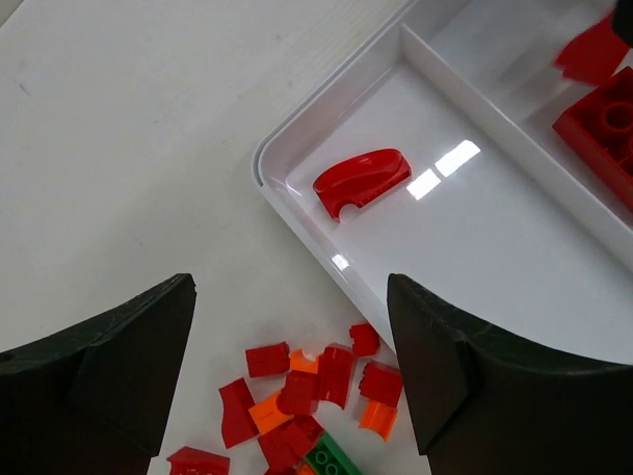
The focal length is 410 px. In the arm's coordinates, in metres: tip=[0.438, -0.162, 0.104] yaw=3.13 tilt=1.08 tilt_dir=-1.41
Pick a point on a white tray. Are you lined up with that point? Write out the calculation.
White tray: at (456, 81)
Where the gripper would land if it went straight down: (340, 291)
Gap right in the picture: about 0.067 m
Gap up in the picture: about 0.097 m
Picture right, in the arm's axes = (cos(yaw), sin(yaw)) = (cos(3.13), sin(3.13)) = (-1.000, 0.012)
Picture up, in the arm's axes = (-sin(yaw), cos(yaw)) = (-0.012, -1.000)
Move = gap right * picture right + gap up * picture up = 0.067 * (-1.000, 0.012) + 0.097 * (-0.012, -1.000) = (-0.068, -0.096) m
Target = tip + move = (0.438, -0.162) + (-0.068, -0.096) = (0.370, -0.258) m
Distance to move = sqrt((-0.068)^2 + (-0.096)^2) = 0.118 m
Lined up (within 0.02 m)? 0.118 >= 0.02, so no
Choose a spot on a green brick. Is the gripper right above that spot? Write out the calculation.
Green brick: at (328, 462)
Where the gripper would land if it went straight down: (340, 291)
Gap right in the picture: about -0.007 m
Gap up in the picture: about -0.091 m
Picture right, in the arm's axes = (cos(yaw), sin(yaw)) = (cos(3.13), sin(3.13)) = (-1.000, 0.012)
Picture up, in the arm's axes = (-sin(yaw), cos(yaw)) = (-0.012, -1.000)
Move = gap right * picture right + gap up * picture up = -0.007 * (-1.000, 0.012) + (-0.091) * (-0.012, -1.000) = (0.008, 0.091) m
Target = tip + move = (0.438, -0.162) + (0.008, 0.091) = (0.446, -0.071) m
Distance to move = sqrt(0.008^2 + 0.091^2) = 0.091 m
Lined up (within 0.02 m)? 0.091 >= 0.02, so no
